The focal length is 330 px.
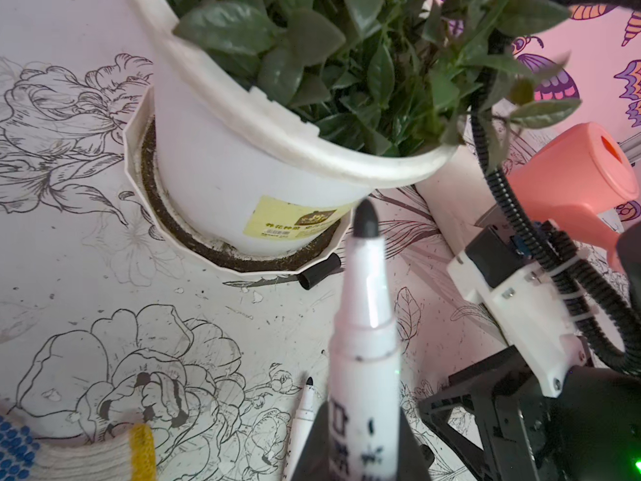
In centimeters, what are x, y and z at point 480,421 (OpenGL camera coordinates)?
(9.2, -9.7, -17.9)

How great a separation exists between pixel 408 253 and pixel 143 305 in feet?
0.705

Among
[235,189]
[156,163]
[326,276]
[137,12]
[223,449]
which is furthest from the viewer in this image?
[326,276]

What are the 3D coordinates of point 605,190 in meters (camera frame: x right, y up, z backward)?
(0.308, 0.051, -0.318)

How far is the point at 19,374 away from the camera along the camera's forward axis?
0.575 feet

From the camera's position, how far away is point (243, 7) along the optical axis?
9.4 cm

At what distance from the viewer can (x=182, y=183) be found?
0.191 m

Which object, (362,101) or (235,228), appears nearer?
(362,101)

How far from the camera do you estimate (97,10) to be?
0.867 feet

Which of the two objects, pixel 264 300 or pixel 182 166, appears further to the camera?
pixel 264 300

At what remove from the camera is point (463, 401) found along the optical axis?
199mm

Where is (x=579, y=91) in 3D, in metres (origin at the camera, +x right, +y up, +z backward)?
(0.455, 0.246, -0.521)

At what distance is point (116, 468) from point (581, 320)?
245mm

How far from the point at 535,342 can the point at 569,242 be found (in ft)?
0.181

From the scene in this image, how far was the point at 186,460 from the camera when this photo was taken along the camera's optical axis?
0.187m

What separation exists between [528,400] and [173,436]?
7.45 inches

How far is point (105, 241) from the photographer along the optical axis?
0.691 feet

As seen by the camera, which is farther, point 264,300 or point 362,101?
point 264,300

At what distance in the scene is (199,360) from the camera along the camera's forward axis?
0.207 metres

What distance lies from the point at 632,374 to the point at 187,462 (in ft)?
0.764

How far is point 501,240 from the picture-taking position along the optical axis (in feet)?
0.621

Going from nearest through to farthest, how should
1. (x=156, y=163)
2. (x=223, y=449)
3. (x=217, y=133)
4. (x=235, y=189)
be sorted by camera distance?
(x=217, y=133)
(x=235, y=189)
(x=223, y=449)
(x=156, y=163)

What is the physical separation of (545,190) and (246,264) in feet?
1.174
